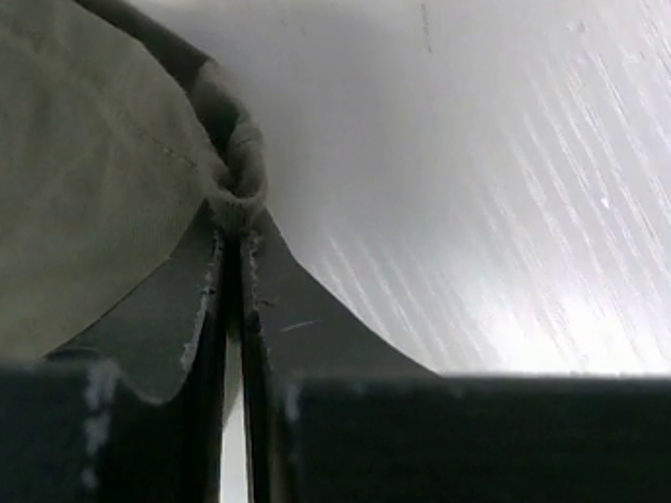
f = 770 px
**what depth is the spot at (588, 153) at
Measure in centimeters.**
Approx. 17.8cm.

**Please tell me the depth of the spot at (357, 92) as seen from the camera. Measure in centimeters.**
Approx. 18.9cm.

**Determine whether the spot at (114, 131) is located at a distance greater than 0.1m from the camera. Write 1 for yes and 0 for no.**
1

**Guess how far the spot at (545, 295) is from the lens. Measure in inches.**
Approx. 7.6in.

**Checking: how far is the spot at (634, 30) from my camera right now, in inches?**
Approx. 6.6in.

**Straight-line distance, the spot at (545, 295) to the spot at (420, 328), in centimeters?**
Approx. 3.2cm.

